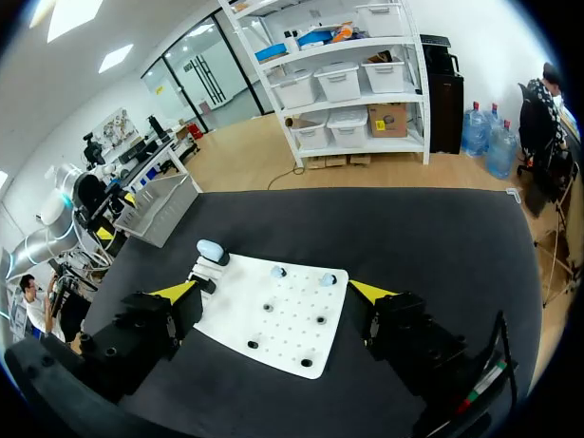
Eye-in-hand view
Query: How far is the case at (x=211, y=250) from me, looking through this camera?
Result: 0.32 m
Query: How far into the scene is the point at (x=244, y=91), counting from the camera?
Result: 3.15 m
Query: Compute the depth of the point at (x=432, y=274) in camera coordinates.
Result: 0.23 m
